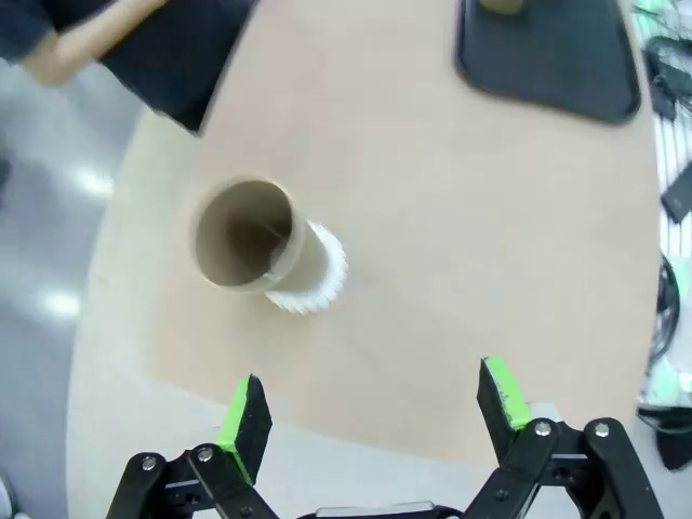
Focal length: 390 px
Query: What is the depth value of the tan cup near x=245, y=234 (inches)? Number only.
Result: 13.8
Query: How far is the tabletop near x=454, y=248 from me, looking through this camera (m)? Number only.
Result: 0.402
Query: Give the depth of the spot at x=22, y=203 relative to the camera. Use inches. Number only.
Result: 67.3
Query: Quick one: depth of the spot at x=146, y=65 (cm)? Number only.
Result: 56.9
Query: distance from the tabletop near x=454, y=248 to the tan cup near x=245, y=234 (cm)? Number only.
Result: 21.3
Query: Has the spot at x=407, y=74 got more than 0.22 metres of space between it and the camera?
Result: Yep
